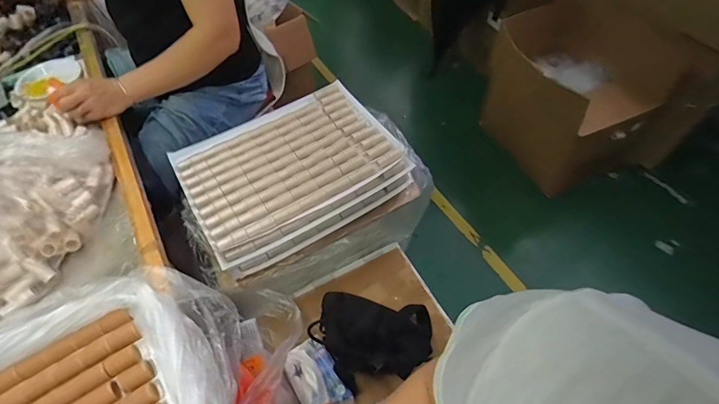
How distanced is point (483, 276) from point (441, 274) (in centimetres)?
17.1

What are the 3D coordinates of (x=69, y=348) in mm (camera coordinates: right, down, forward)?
(-371, 187, 500)

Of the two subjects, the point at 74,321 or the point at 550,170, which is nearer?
the point at 74,321

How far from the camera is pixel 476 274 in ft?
4.611

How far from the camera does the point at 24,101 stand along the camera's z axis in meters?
0.846

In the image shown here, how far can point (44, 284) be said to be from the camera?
0.596 metres

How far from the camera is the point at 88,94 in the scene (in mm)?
748

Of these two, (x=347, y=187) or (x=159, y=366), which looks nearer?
(x=159, y=366)

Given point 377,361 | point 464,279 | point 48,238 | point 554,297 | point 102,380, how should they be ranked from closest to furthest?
point 554,297 < point 102,380 < point 48,238 < point 377,361 < point 464,279

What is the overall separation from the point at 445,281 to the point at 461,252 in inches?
6.55

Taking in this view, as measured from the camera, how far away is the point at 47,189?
24.62 inches

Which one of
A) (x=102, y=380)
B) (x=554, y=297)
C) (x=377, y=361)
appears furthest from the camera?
(x=377, y=361)

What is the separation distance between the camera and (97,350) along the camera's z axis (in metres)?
0.490

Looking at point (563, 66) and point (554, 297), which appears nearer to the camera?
point (554, 297)

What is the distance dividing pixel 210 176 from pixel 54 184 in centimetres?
26.4

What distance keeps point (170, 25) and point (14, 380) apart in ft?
2.183

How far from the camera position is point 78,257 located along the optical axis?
629 mm

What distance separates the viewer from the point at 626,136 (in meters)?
1.313

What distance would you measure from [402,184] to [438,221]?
1.870 ft

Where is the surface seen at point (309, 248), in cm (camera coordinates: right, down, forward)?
(-10.8, 9.9, 84.2)

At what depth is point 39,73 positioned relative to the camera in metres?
0.882

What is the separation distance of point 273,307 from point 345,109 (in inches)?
18.90

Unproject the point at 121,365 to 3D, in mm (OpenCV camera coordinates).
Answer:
(-291, 201, 479)
